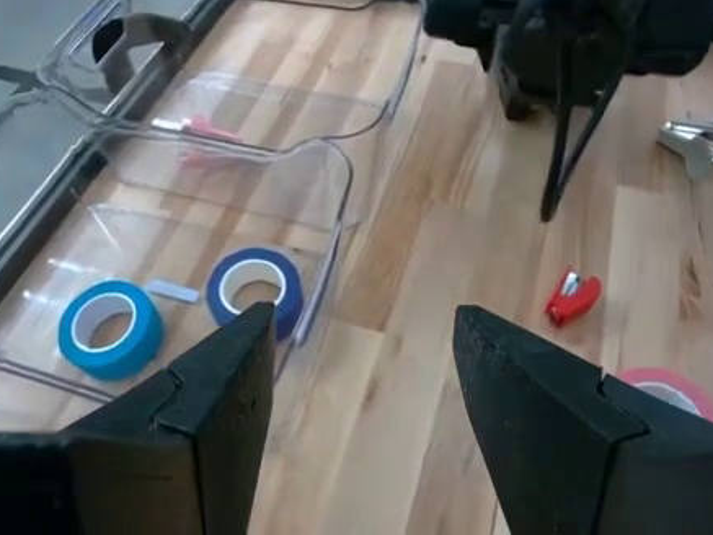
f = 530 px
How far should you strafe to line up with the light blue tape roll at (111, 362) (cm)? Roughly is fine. 14 cm left
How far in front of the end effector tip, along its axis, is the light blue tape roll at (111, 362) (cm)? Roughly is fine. About 19 cm
